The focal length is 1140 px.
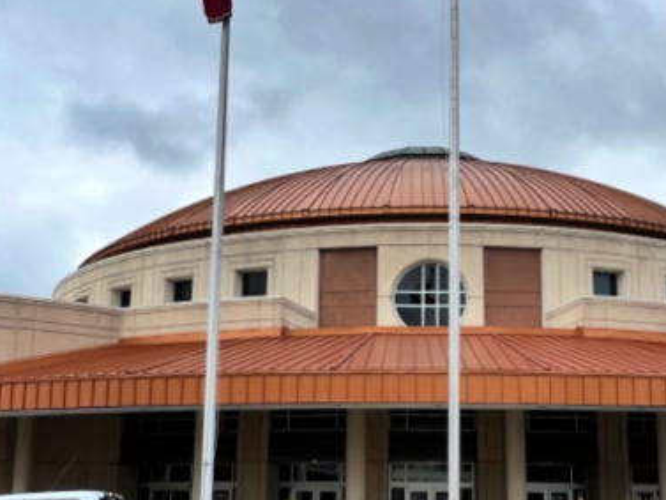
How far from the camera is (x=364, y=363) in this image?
29222 millimetres

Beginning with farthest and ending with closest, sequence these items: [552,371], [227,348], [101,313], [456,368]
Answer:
[101,313] → [227,348] → [552,371] → [456,368]

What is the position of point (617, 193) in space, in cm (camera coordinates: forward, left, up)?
(4722, -1200, 238)

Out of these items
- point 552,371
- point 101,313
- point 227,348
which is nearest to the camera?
point 552,371

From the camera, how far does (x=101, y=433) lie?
124ft

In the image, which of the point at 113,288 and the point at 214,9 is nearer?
the point at 214,9

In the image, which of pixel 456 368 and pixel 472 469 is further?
pixel 472 469

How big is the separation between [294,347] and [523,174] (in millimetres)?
16472

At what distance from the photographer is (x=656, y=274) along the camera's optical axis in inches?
1534

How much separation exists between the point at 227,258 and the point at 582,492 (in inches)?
568

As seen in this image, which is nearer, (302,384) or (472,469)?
(302,384)

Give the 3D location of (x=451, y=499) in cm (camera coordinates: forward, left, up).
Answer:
(2141, -223, -469)

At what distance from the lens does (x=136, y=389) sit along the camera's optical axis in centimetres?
2909

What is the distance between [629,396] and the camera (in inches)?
1082

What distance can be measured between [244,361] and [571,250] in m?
13.0

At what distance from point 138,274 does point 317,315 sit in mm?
7977

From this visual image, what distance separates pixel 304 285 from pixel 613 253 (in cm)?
1060

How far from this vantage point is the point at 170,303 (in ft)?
134

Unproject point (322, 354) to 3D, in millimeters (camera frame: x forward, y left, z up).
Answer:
(31025, 274, -2822)

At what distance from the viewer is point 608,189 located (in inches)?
1860

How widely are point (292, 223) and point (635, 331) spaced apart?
1215 centimetres

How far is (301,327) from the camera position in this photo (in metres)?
36.9

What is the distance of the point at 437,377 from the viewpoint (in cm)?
2754
